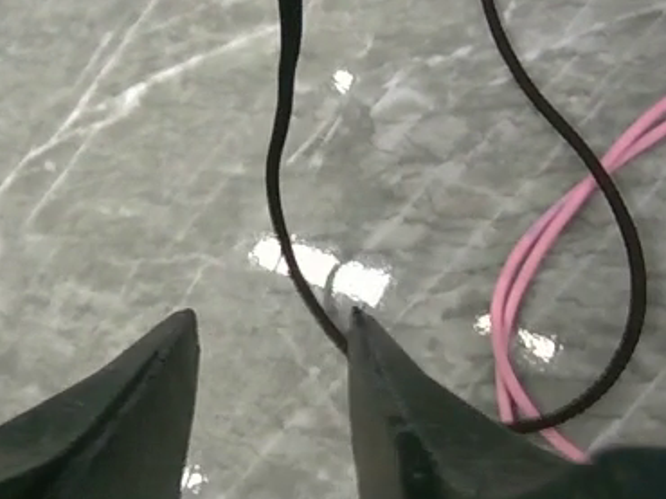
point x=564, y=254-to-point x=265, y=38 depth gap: 7.7 cm
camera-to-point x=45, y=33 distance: 38.4 cm
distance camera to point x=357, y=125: 29.2 cm
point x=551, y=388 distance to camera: 23.5 cm
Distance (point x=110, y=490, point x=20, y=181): 30.9 cm
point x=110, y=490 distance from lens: 8.6 cm
